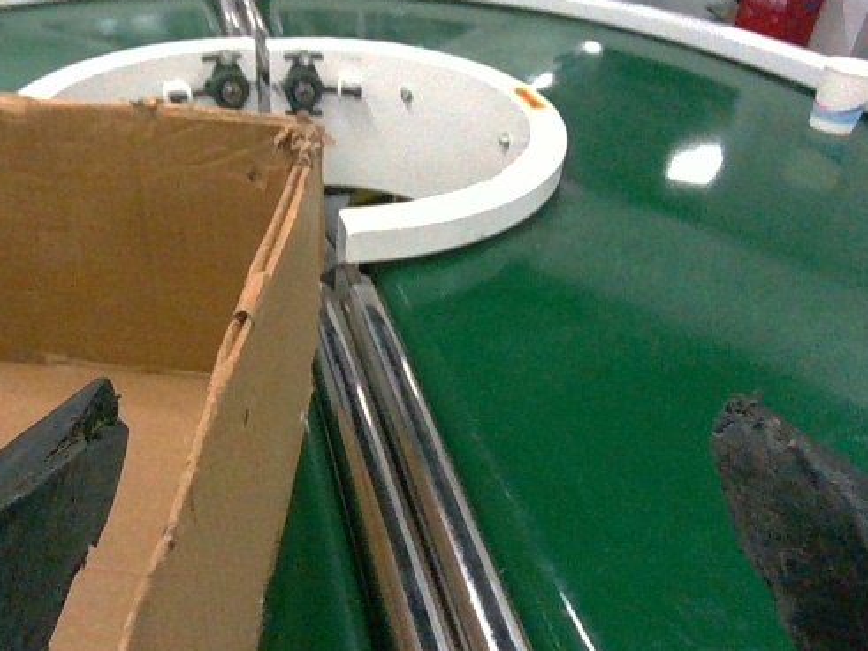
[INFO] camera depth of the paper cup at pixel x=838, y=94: 36.0 inches.
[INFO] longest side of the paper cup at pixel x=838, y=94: 4.2 inches.
